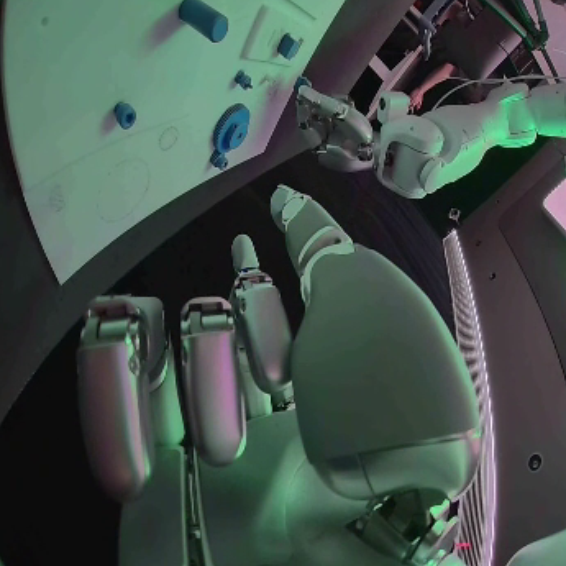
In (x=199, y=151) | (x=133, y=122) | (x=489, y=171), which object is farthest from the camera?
(x=489, y=171)

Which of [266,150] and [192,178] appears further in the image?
[266,150]

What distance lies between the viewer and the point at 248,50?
18.4 centimetres

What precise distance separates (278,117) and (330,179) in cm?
115.6

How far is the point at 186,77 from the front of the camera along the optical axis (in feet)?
0.502

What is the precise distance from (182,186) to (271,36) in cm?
18.5

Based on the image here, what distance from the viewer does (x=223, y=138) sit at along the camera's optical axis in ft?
0.858

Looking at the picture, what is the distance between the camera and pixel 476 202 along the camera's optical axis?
2027mm

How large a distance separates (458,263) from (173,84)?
2.725m

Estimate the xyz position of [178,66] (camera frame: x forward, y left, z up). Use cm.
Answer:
(13.5, 8.8, 13.8)

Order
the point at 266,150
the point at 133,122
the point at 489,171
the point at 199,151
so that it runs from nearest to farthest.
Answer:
the point at 133,122, the point at 199,151, the point at 266,150, the point at 489,171

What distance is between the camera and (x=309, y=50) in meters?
0.266

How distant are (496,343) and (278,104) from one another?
6.076ft

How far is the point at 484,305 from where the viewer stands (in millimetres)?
1378

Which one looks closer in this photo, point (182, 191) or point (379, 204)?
point (182, 191)

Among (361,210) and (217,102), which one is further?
(361,210)

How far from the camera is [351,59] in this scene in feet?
1.379

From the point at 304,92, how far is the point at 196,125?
0.590ft

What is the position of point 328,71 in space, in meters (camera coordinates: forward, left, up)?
(0.386, -0.090, 0.365)

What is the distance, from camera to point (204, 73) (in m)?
0.169

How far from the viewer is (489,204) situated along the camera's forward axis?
1.896m

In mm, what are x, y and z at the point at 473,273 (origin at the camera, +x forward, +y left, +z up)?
(1688, -1884, 77)

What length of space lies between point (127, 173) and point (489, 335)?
2040 mm
